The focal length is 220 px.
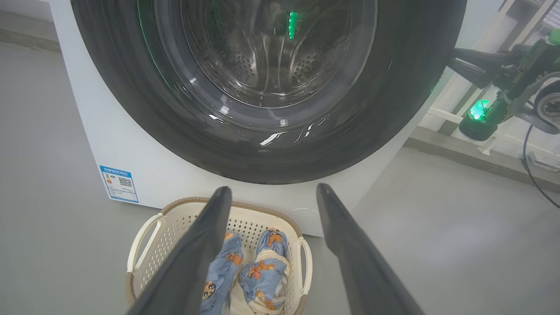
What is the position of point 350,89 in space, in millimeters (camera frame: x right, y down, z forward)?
(111, -98, 335)

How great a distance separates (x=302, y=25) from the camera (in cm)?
32.9

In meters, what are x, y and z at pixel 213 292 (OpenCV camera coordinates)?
(-0.120, 0.255, 0.389)

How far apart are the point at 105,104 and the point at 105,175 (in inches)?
7.38

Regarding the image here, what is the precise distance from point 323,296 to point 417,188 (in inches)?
28.43

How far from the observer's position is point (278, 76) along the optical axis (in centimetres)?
38.0

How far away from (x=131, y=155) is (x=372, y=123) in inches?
17.74

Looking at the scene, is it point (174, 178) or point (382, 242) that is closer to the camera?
point (174, 178)

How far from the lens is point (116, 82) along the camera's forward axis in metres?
0.31

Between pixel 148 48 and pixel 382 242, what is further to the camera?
pixel 382 242

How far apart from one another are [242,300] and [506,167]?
5.383ft

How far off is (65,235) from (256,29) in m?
0.57

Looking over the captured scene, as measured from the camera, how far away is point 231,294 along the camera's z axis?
413mm

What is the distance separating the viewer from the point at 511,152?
128.5 centimetres

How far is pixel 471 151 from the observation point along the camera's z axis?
52.10 inches

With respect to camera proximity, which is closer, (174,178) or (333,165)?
(333,165)

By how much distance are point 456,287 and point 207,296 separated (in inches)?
27.49

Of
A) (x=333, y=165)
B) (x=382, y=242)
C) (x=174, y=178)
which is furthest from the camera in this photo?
(x=382, y=242)

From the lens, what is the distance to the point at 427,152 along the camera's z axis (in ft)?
4.26

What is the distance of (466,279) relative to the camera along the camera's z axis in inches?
24.85

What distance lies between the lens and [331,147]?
1.181 ft

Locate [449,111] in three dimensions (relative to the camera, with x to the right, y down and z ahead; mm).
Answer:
(1016, -247, 1254)

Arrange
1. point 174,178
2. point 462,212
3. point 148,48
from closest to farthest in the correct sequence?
point 148,48
point 174,178
point 462,212
